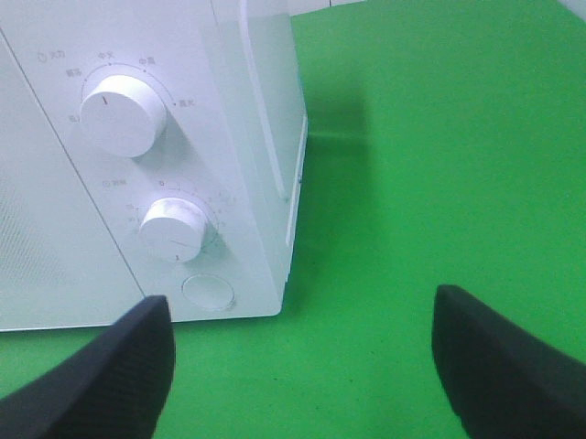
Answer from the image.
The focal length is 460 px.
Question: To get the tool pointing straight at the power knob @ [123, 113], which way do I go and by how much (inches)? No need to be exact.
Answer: left: 3, up: 1

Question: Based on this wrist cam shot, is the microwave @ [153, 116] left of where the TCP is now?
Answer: yes

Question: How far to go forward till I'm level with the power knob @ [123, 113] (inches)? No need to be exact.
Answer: 5

